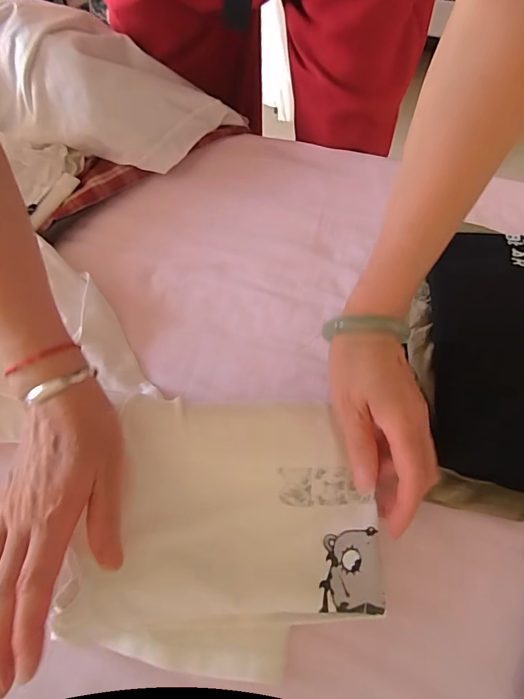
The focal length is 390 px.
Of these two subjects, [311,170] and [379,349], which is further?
[311,170]

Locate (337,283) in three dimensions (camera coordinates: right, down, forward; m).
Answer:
(0.082, -0.072, 0.428)

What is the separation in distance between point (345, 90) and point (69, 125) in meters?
0.316

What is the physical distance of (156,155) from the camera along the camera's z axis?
0.471m

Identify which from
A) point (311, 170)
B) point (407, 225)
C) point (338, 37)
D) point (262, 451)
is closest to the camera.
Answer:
point (407, 225)

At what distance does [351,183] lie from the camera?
0.484 m

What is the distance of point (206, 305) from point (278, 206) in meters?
0.165

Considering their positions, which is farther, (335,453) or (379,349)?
(335,453)

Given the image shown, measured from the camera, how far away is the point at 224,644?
0.912ft

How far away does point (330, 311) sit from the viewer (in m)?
0.410

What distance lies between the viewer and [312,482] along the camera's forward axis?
0.308m

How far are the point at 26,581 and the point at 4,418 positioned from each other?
0.598ft

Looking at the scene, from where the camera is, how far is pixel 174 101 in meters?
0.485

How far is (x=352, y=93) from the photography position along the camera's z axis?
46.5cm

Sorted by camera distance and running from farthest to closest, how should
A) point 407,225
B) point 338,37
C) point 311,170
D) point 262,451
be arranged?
point 311,170
point 338,37
point 262,451
point 407,225

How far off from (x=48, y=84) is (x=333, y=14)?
1.034 ft

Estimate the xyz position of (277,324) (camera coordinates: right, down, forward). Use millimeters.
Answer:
(16, -25, 405)

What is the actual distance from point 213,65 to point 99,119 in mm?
232

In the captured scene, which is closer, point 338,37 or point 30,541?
point 30,541

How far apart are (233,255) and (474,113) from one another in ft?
0.877

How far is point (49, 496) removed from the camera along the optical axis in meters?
0.234

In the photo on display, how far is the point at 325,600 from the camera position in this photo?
27.4 cm

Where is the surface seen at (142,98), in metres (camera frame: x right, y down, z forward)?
(-0.137, -0.289, 0.454)
